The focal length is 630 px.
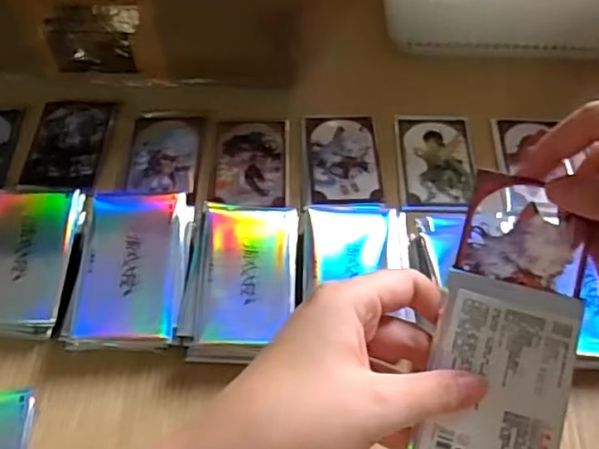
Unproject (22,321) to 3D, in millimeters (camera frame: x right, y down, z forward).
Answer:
(-173, 61, 397)

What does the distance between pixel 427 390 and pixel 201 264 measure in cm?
19.5

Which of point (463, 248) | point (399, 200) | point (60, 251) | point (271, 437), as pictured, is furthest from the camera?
point (399, 200)

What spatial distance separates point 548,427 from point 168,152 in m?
0.336

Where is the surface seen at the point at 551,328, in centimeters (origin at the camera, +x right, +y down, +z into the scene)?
(10.8, 4.5, 26.8)

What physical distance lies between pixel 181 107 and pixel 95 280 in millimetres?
183

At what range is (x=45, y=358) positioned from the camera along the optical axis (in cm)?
39.5

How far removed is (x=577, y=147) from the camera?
0.878 ft

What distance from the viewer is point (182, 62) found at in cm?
51.0

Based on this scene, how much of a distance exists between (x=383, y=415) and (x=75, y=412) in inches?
8.74

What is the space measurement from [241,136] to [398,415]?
309mm

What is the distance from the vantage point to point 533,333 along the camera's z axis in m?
0.269

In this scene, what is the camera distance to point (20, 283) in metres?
0.402

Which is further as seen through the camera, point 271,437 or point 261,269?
point 261,269

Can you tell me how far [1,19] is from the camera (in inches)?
19.24

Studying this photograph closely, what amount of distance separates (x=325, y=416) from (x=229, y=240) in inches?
7.72

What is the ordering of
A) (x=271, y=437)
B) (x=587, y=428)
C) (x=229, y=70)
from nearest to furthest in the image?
1. (x=271, y=437)
2. (x=587, y=428)
3. (x=229, y=70)

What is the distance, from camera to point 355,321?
25.4 centimetres

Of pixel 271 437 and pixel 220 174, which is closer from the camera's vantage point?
pixel 271 437

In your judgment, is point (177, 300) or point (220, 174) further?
point (220, 174)

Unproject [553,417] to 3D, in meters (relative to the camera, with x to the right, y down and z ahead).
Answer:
(0.105, 0.080, 0.260)

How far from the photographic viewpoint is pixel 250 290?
39.2 centimetres

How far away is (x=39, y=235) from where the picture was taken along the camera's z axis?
1.364ft
